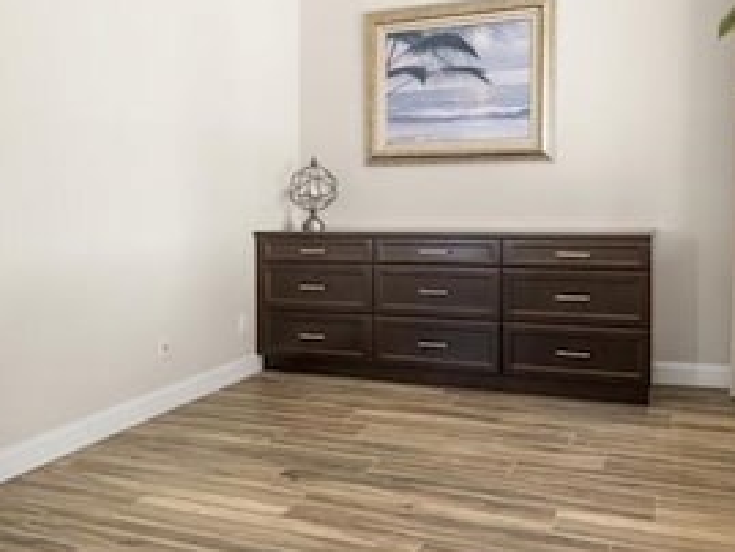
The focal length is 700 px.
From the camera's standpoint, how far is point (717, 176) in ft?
11.9

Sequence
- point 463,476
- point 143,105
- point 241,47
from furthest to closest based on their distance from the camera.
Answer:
1. point 241,47
2. point 143,105
3. point 463,476

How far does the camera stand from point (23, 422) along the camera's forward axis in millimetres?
2896

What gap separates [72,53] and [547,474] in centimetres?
254

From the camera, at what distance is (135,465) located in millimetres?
2922

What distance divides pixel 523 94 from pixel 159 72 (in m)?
1.99

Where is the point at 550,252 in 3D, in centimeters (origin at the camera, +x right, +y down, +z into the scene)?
(94, -13, 353)

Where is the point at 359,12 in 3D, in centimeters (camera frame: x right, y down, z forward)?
(-4, -170, 434)

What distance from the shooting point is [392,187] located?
14.3 ft

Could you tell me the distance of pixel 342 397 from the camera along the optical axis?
12.3 feet

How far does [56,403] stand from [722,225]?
10.9 ft

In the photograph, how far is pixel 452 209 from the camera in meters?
4.23

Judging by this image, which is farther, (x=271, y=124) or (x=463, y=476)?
(x=271, y=124)

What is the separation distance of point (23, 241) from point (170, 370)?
1071mm

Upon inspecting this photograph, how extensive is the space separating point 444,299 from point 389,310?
0.32 metres

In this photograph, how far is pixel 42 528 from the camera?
2422 millimetres

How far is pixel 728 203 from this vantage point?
3618mm

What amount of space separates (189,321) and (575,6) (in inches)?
107

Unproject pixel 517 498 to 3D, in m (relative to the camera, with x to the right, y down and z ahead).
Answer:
(0.53, 0.76, 2.50)

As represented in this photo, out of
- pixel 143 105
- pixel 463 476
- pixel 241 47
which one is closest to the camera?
pixel 463 476

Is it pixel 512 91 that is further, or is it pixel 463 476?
pixel 512 91

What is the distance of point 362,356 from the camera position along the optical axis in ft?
13.1

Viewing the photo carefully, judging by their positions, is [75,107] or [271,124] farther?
[271,124]
